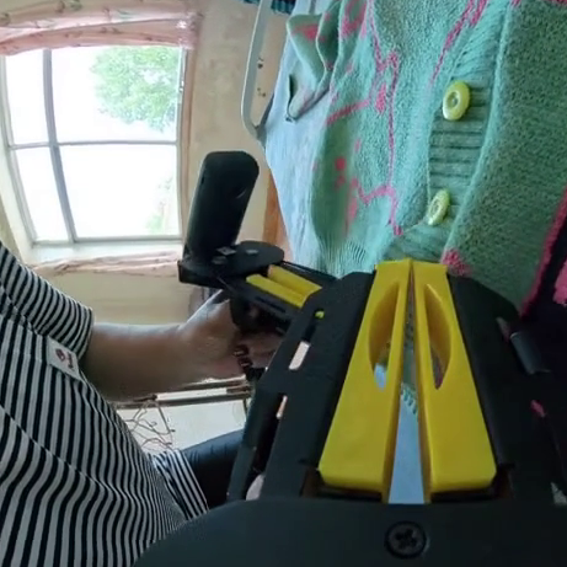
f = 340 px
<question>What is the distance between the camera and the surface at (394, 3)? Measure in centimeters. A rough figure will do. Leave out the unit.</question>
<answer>29</answer>
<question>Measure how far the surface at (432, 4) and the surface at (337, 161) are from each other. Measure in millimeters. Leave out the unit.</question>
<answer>249</answer>
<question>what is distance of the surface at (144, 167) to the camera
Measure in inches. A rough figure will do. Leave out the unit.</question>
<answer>158</answer>
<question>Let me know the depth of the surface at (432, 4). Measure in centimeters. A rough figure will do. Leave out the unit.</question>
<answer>24</answer>
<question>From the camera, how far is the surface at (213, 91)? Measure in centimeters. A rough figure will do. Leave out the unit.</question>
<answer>332</answer>
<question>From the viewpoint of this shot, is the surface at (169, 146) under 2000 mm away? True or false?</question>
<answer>false</answer>
